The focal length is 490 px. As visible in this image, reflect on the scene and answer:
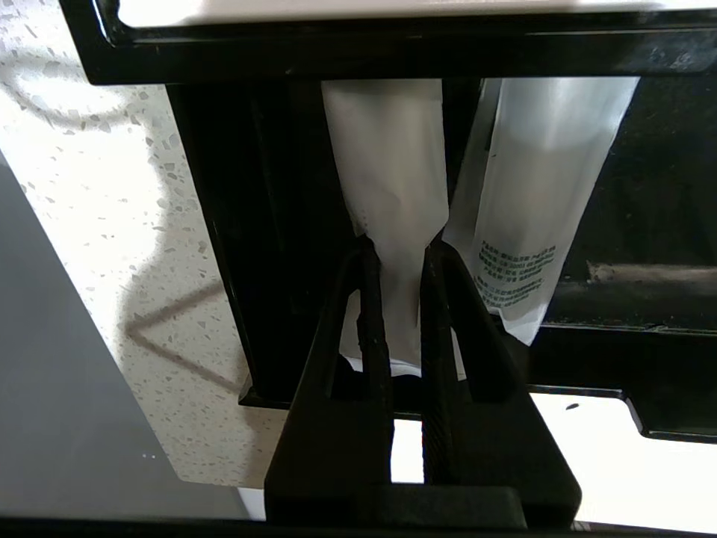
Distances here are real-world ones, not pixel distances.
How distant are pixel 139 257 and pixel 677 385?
0.211 m

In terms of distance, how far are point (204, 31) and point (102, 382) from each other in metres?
1.442

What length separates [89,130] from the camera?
18.1cm

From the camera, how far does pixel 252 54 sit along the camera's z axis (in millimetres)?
88

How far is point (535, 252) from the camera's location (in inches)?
5.39

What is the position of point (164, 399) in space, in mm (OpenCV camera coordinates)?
(-109, 73, 273)

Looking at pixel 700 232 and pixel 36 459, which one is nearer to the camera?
pixel 700 232

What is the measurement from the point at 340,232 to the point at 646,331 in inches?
4.57

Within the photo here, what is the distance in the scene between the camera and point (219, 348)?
0.240 meters

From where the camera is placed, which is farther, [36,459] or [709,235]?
[36,459]

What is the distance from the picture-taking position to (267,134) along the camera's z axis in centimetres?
15.5

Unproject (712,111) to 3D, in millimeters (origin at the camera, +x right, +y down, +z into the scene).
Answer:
(100, -44, 137)

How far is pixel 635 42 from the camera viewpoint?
0.262ft

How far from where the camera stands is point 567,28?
0.262 ft

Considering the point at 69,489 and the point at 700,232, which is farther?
the point at 69,489

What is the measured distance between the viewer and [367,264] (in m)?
0.124

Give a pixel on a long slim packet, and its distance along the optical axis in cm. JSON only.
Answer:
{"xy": [388, 164], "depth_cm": 11.8}

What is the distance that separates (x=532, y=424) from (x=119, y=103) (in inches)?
6.70
